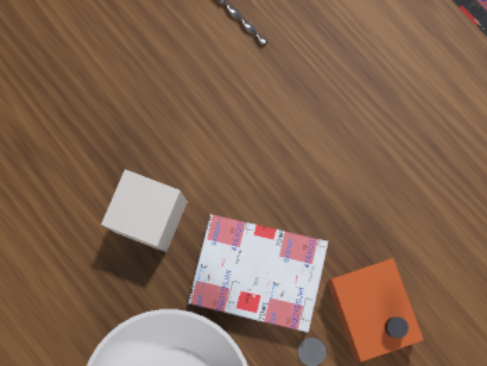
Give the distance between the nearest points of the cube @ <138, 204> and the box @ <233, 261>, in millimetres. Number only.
23
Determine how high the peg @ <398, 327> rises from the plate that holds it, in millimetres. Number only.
13
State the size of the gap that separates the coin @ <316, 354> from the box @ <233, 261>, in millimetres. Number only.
4
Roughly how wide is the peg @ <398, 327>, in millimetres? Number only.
14
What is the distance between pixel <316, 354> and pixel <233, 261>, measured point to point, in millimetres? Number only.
93
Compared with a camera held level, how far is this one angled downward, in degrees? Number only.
78
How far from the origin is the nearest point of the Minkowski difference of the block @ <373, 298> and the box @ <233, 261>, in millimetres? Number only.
7
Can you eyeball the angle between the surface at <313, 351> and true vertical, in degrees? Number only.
90
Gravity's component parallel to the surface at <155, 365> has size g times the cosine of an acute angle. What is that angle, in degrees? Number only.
89
